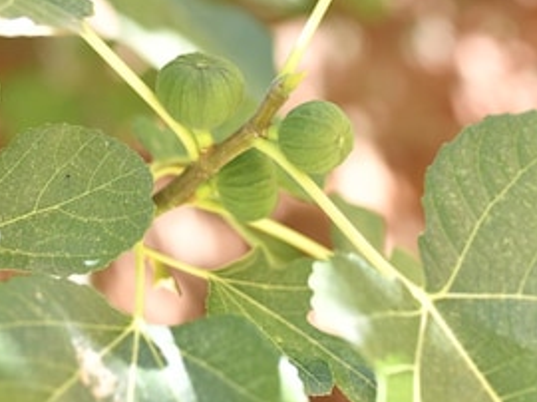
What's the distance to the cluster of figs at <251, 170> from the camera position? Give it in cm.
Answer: The depth is 55 centimeters.
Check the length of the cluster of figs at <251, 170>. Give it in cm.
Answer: 5 centimeters or so.
